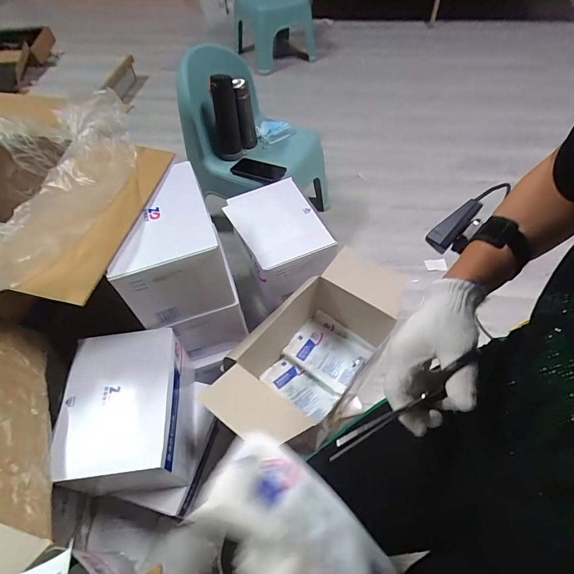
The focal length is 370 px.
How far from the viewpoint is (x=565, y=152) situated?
349mm

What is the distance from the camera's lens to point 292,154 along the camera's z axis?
51.97 inches

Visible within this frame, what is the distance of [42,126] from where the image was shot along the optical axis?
32.62 inches

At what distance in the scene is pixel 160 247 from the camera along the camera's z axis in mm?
674

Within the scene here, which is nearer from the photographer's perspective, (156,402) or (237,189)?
(156,402)

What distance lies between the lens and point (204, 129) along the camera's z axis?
3.601 ft

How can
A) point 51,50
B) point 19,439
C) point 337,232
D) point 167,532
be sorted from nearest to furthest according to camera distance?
point 19,439 < point 167,532 < point 337,232 < point 51,50

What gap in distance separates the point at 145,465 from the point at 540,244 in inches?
25.38

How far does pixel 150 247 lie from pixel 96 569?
1.554ft

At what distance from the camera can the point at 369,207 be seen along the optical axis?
1.567 m

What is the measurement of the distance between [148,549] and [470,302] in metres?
0.889

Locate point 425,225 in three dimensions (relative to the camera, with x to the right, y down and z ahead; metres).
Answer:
(0.533, -0.238, 1.420)

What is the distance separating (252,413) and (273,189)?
62.5 centimetres

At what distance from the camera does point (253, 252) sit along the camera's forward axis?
0.870 m

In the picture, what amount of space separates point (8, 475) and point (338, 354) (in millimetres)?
644

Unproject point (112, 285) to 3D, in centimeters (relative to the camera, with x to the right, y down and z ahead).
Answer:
(-29.6, -0.3, 62.5)

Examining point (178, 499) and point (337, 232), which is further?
point (337, 232)

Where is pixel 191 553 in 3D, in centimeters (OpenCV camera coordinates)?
(-22.1, 61.8, 85.2)

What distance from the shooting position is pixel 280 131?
1289 mm

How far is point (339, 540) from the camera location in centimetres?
31.5

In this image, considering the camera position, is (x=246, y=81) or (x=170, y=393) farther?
(x=246, y=81)

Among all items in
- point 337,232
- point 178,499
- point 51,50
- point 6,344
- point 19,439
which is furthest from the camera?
point 51,50

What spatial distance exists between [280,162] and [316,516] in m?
1.194
